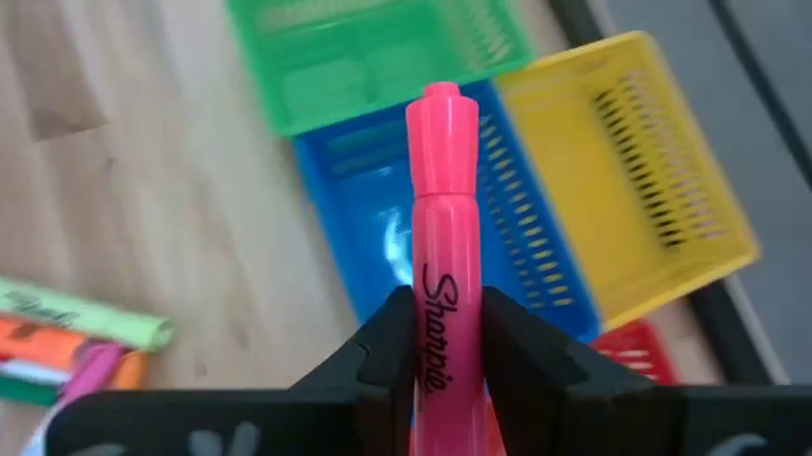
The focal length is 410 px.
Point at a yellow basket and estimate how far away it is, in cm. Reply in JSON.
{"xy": [655, 227], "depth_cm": 28.2}
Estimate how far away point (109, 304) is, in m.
0.229
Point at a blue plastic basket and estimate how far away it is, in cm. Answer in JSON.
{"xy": [350, 152], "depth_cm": 24.0}
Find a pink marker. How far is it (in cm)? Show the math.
Location: (444, 114)
Edges: (413, 270), (479, 268)
Size in the image = √((479 - 413)² + (270 - 268)²) = 66 px
Actual size ≈ 1.5 cm
Distance = focal length × actual size / size in the image = 410 × 1.5 / 66 = 9.3 cm
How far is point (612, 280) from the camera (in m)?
0.275
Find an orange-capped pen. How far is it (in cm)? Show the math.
Location: (41, 343)
Edges: (35, 362), (44, 326)
Size in the image = √((44 - 35)² + (362 - 326)²) = 37 px
Actual size ≈ 1.8 cm
Distance = focal length × actual size / size in the image = 410 × 1.8 / 37 = 19.9 cm
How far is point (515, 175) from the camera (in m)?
0.230
